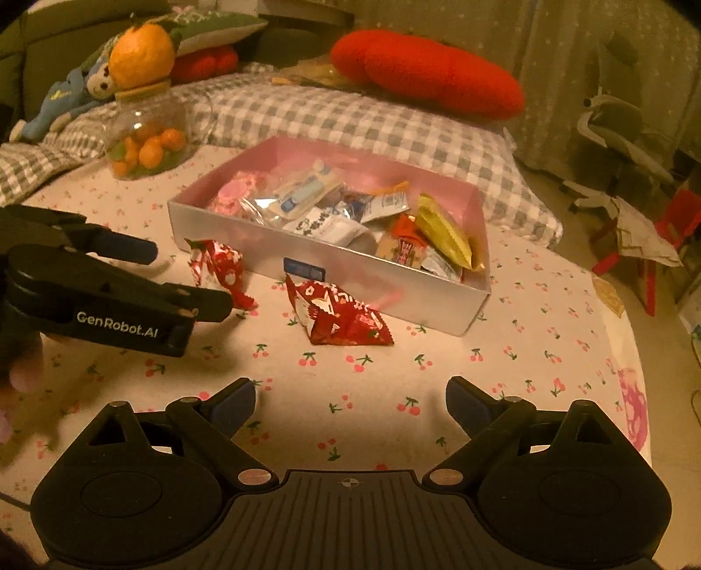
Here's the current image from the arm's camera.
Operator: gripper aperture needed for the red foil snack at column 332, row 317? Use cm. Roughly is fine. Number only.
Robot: 3
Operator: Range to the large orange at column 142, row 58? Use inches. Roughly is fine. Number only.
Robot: 10
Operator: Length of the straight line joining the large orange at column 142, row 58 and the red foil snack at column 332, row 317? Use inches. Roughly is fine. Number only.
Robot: 16
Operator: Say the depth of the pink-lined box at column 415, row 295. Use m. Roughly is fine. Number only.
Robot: 0.22
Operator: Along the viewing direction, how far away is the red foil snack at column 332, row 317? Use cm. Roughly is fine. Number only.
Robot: 19
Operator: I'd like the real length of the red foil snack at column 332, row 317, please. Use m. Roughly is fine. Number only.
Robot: 0.06
